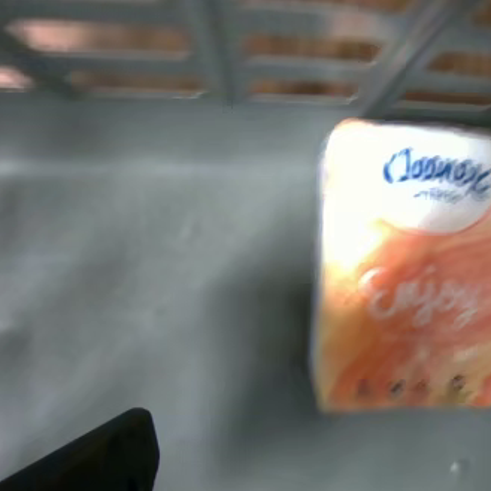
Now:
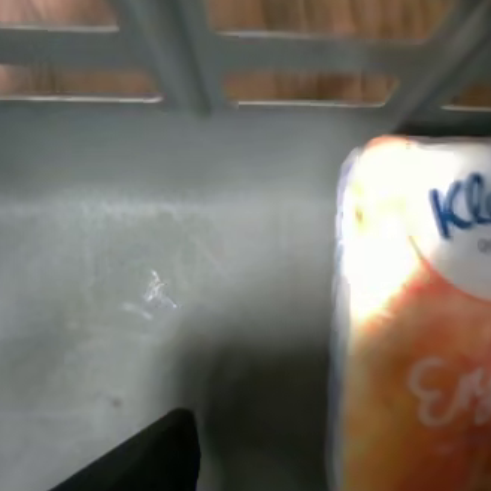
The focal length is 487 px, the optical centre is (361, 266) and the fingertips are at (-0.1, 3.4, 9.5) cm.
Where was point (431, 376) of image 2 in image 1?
[377, 282]
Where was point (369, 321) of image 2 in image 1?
[334, 243]
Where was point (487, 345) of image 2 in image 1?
[418, 263]
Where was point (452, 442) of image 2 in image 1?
[396, 334]
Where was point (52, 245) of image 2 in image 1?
[119, 196]
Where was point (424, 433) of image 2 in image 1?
[373, 324]
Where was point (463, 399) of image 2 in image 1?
[401, 301]
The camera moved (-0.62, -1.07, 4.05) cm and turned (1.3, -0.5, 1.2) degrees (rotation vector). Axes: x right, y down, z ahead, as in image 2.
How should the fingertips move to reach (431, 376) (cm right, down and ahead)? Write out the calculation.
Same point in image 1: (377, 282)
Lens distortion: small
With the camera's turn undone = (377, 282) rotated by (-1.3, 0.5, -1.2) degrees = (382, 293)
Disparity in y = 293 - 376 = -83 px
Pixels from centre = 293 - 266 = 27 px
Depth = (focal length * move down - pixels from centre * move ahead) / disparity = (487 * (-1.07) - 27 * 4.05) / (-83) = (-521.09 - 109.35) / (-83) = -630.44 / (-83) = 7.6 cm
Right of the camera = (x - centre x) * depth / focal length = (431 - 361) * 7.6 / 487 = 1.1 cm
Down from the camera = (y - centre y) * depth / focal length = (376 - 266) * 7.6 / 487 = 1.7 cm
From the fingertips = (right, down, depth) - fingertips = (1.1, 1.7, 7.6) - (-0.1, 3.4, 9.5) = (1.2, -1.7, -1.9) cm
Between the fingers? no
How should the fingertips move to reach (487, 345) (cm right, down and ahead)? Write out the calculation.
Same point in image 1: (418, 263)
Lens distortion: small
With the camera's turn undone = (418, 263) rotated by (-1.3, 0.5, -1.2) degrees = (422, 273)
Disparity in y = 273 - 345 = -72 px
Pixels from centre = 273 - 266 = 7 px
Depth = (focal length * move down - pixels from centre * move ahead) / disparity = (487 * (-1.07) - 7 * 4.05) / (-72) = (-521.09 - 28.35) / (-72) = -549.44 / (-72) = 7.6 cm
Right of the camera = (x - centre x) * depth / focal length = (487 - 361) * 7.6 / 487 = 2.0 cm
Down from the camera = (y - centre y) * depth / focal length = (345 - 266) * 7.6 / 487 = 1.2 cm
From the fingertips = (right, down, depth) - fingertips = (2.0, 1.2, 7.6) - (-0.1, 3.4, 9.5) = (2.1, -2.2, -1.9) cm
Between the fingers? no
